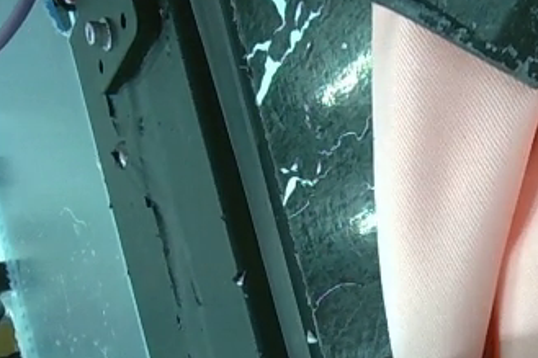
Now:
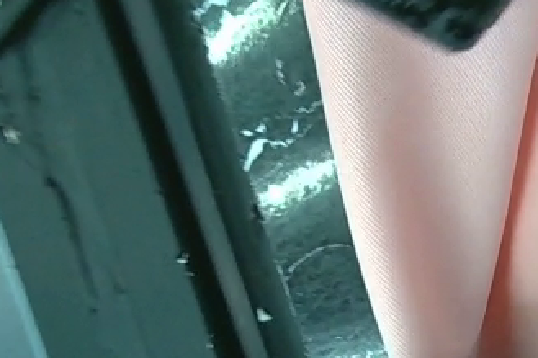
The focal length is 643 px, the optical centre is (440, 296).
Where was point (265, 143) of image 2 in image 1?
[297, 181]
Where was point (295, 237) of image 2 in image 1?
[320, 272]
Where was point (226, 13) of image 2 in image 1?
[268, 58]
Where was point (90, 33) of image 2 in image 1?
[175, 73]
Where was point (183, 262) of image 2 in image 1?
[240, 283]
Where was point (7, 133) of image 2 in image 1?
[121, 158]
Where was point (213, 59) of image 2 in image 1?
[259, 101]
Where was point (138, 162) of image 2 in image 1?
[208, 190]
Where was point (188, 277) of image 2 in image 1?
[244, 297]
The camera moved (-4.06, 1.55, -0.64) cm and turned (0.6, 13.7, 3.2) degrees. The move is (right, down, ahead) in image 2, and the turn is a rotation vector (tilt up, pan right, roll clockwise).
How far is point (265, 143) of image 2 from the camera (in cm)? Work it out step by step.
Same point in image 1: (297, 181)
Lens distortion: small
With the camera's turn undone = (297, 181) rotated by (-0.6, -13.7, -3.2) degrees = (117, 191)
Disparity in x = 117 - 265 = -148 px
Pixels from centre = 117 - 440 = -323 px
Depth = (focal length × move right - pixels from centre × move ahead) / disparity = (643 × (-4.06) - (-323) × (-0.64)) / (-148) = (-2610.58 - 206.72) / (-148) = -2817.3 / (-148) = 19.0 cm
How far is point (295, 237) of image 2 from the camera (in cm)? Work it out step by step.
Same point in image 1: (320, 272)
Lens distortion: small
With the camera's turn undone = (320, 272) rotated by (-0.6, -13.7, -3.2) degrees = (149, 289)
Disparity in x = 149 - 295 = -146 px
Pixels from centre = 149 - 440 = -291 px
Depth = (focal length × move right - pixels from centre × move ahead) / disparity = (643 × (-4.06) - (-291) × (-0.64)) / (-146) = (-2610.58 - 186.24) / (-146) = -2796.82 / (-146) = 19.2 cm
